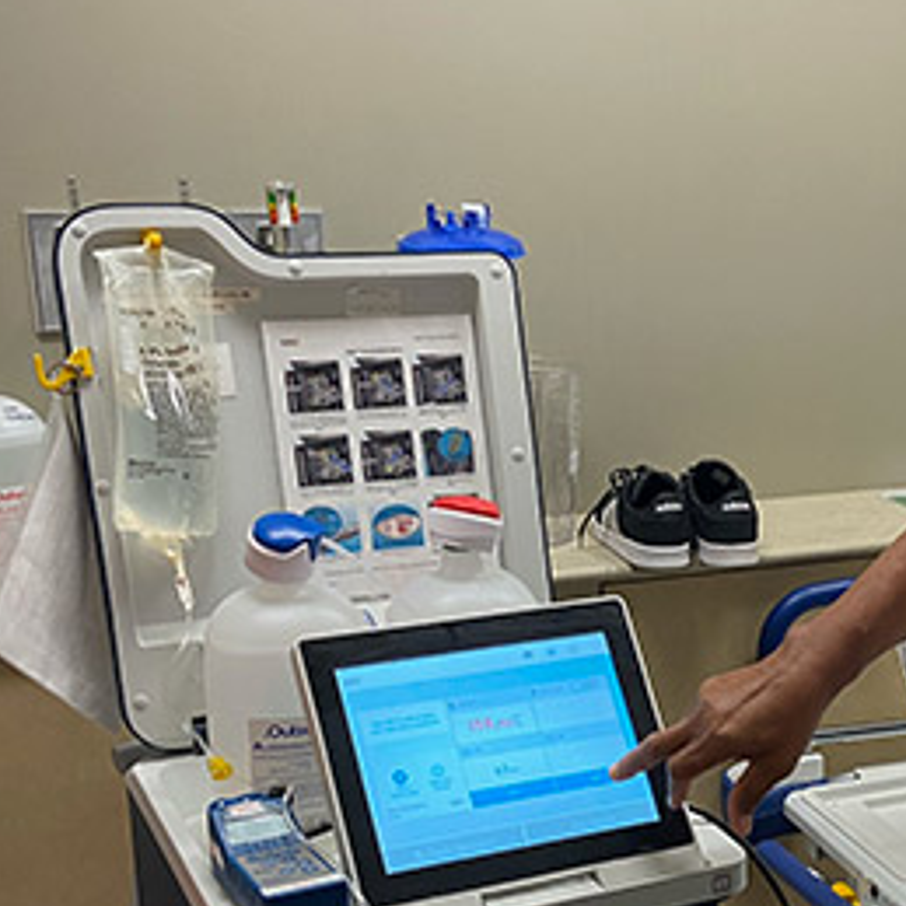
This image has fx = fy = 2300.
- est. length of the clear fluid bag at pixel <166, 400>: 0.33 m.
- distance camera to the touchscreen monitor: 1.95 m.
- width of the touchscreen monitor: 0.28 m.
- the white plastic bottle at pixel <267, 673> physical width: 0.14 m.
